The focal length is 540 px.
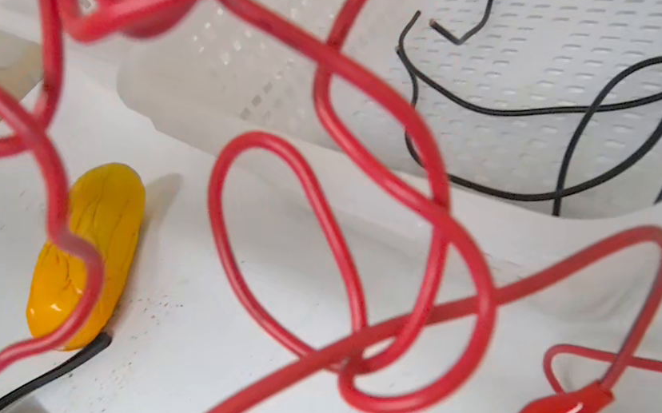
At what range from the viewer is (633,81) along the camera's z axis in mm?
281

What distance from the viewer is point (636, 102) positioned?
0.885 ft

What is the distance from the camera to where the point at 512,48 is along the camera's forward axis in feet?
1.082

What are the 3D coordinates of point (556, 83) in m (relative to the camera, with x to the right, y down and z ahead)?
(0.118, -0.059, 0.301)

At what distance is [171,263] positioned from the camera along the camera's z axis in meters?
0.331

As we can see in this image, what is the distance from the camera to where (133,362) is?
293 millimetres

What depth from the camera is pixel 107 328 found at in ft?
1.036

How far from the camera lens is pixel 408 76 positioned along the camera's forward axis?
34.9 cm

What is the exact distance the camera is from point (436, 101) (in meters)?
0.325

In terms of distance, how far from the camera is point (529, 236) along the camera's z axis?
131mm

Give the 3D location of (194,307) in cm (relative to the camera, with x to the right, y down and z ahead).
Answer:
(-7.8, 5.5, 30.1)
